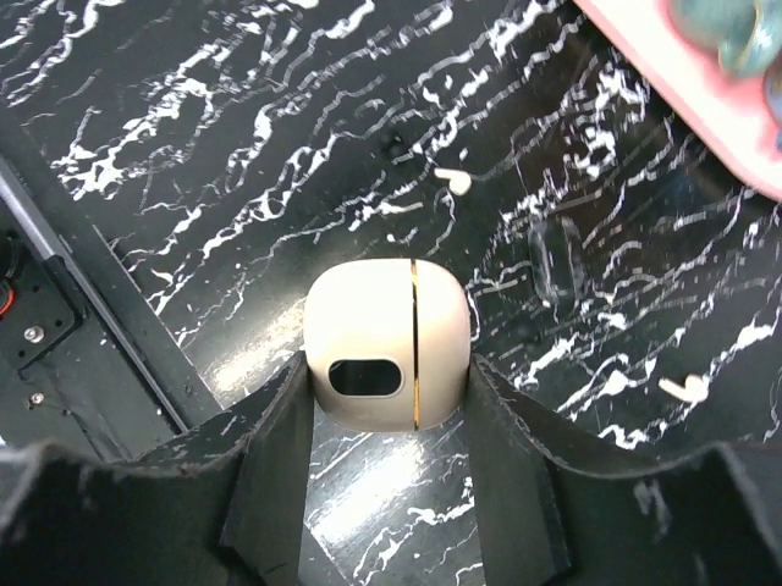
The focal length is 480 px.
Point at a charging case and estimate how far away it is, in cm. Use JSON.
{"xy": [386, 320], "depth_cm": 11.7}
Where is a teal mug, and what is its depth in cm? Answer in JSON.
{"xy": [742, 29], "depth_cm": 32.4}
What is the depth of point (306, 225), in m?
0.41
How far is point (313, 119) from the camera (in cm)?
42.5
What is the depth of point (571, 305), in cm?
37.8
